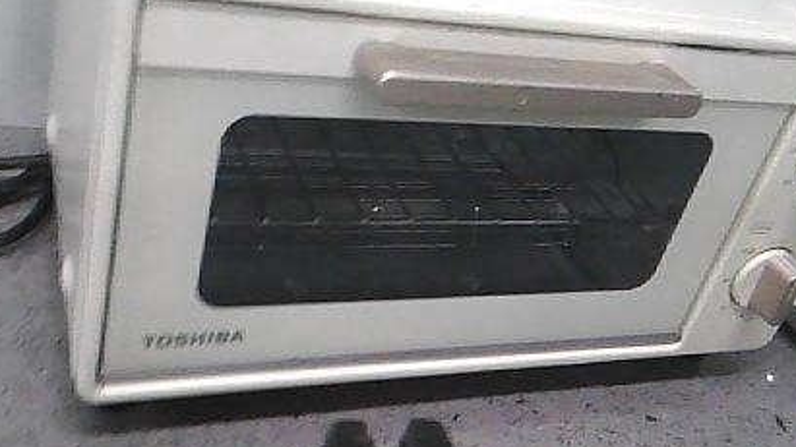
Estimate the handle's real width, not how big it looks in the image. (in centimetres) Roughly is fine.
2
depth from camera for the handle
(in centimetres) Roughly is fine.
34
